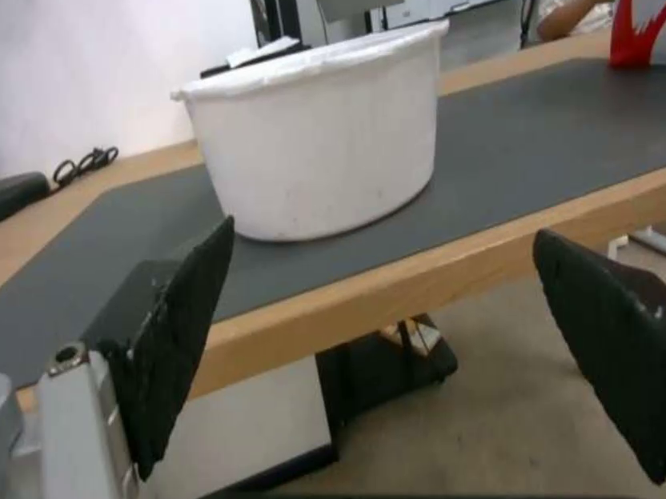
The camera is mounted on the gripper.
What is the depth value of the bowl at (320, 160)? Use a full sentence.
The bowl at (320, 160) has a depth from the camera of 0.270 m.

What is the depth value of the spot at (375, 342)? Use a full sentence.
The spot at (375, 342) has a depth from the camera of 1.356 m.

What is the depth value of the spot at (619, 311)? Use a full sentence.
The spot at (619, 311) has a depth from the camera of 0.085 m.

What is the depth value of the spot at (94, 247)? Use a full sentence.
The spot at (94, 247) has a depth from the camera of 0.389 m.

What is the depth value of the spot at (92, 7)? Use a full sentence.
The spot at (92, 7) has a depth from the camera of 0.741 m.

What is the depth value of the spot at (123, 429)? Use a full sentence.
The spot at (123, 429) has a depth from the camera of 0.082 m.

